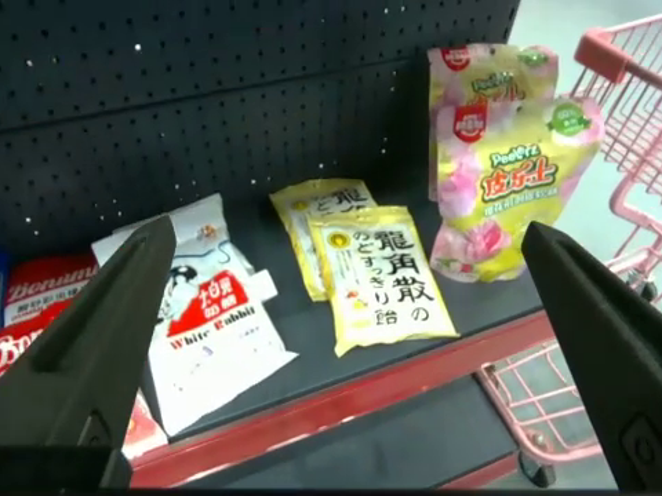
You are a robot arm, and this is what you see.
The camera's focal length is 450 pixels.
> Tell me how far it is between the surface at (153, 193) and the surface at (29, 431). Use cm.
51.7 centimetres
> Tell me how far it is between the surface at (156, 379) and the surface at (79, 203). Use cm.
23.8 centimetres
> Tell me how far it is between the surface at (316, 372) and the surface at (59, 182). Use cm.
34.7 centimetres
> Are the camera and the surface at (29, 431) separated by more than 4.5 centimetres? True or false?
true
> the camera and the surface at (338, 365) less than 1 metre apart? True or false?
true
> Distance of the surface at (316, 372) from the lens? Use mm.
445 millimetres
